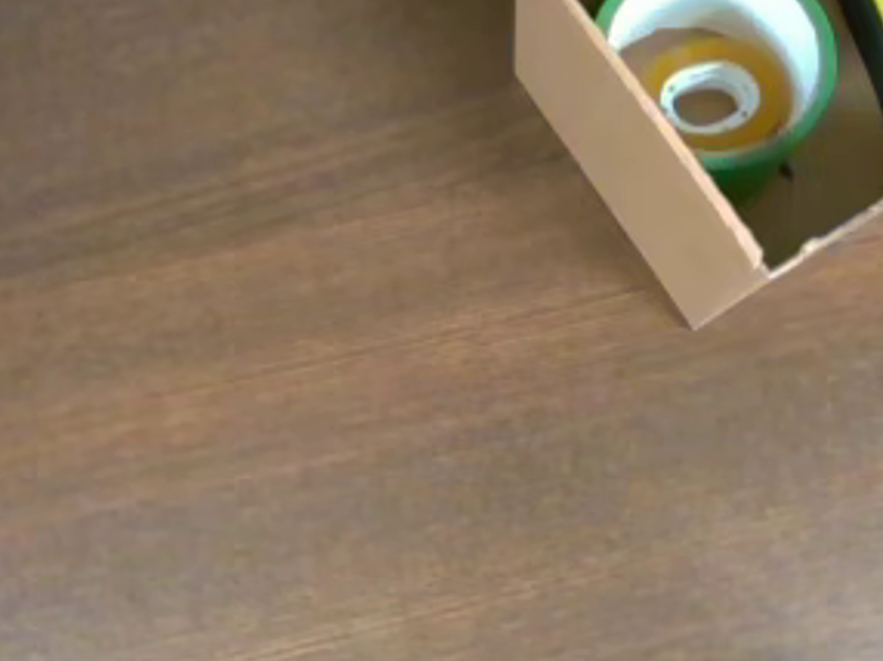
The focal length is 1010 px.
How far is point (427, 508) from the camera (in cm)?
39.8
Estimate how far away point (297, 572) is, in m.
0.397
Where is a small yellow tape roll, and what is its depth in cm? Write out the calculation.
Location: (723, 66)
Opposite edges: (692, 39), (762, 144)
Span in pixels = sqrt((762 - 692)**2 + (144 - 39)**2) = 126 px
Physical span ~ 5.2 cm
Depth = focal length * physical span / span in pixels = 1010 * 5.2 / 126 = 41.7 cm
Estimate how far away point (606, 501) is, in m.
0.394
